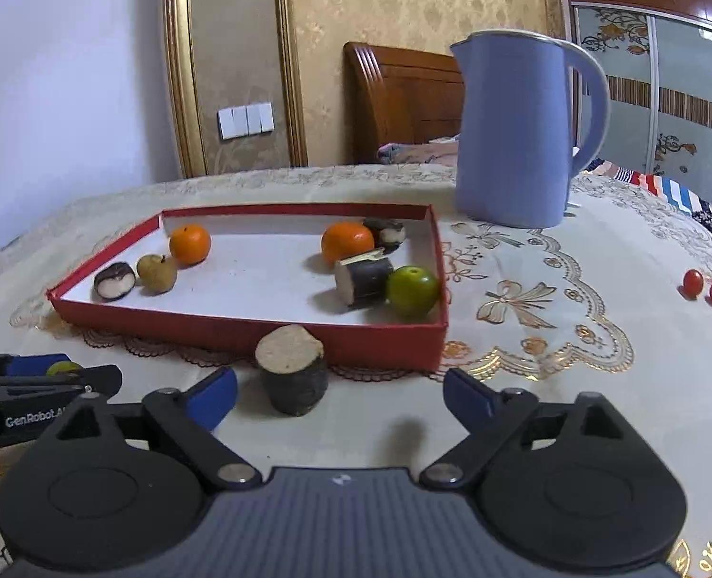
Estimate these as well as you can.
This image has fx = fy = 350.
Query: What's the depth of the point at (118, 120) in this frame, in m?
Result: 0.763 metres.
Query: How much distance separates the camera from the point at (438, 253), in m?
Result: I'd estimate 0.260 metres.
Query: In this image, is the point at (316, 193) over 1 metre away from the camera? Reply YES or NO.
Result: NO
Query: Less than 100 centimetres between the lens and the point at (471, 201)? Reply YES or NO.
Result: YES
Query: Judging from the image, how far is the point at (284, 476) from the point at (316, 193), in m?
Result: Approximately 0.476 metres.
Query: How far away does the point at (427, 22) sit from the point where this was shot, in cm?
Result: It's roughly 124.1 centimetres from the lens.
